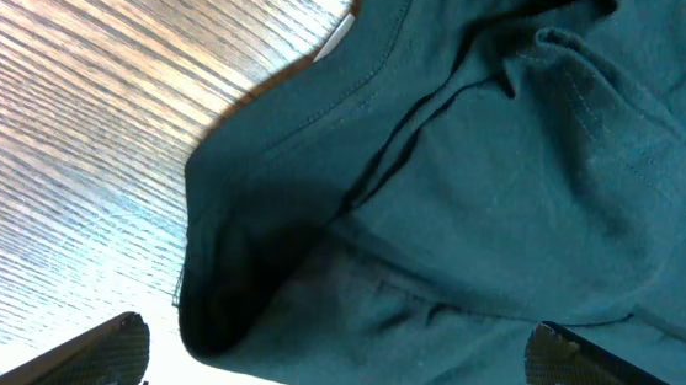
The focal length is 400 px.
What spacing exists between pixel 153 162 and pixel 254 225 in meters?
0.051

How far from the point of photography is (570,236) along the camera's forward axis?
0.694 ft

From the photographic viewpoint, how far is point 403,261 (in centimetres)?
20.2

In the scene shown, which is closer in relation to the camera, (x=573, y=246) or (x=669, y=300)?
(x=573, y=246)

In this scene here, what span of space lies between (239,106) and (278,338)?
10.7 cm

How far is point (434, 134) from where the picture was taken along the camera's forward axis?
7.29 inches

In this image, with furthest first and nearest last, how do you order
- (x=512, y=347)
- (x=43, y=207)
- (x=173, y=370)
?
(x=512, y=347) > (x=173, y=370) > (x=43, y=207)

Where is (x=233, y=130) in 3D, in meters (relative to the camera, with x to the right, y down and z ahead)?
(-0.046, -0.026, 0.168)

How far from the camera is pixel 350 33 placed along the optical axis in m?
0.167

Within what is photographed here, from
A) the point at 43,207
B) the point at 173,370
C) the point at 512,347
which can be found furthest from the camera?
the point at 512,347

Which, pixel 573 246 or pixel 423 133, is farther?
pixel 573 246

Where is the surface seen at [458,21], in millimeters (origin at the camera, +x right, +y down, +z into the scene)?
(51, -75, 174)

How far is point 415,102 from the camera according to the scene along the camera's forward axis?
18.1 cm

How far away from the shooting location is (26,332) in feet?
0.586

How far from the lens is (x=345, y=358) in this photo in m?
0.198

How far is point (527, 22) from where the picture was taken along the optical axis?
6.80 inches

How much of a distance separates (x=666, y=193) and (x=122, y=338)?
9.86 inches

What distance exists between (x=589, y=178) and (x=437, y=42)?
0.103 m

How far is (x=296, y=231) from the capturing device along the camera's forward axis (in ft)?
0.616

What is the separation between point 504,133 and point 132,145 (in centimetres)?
16.8

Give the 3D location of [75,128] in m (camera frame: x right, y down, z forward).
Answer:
(-0.107, -0.026, 0.159)

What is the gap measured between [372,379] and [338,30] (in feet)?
0.556
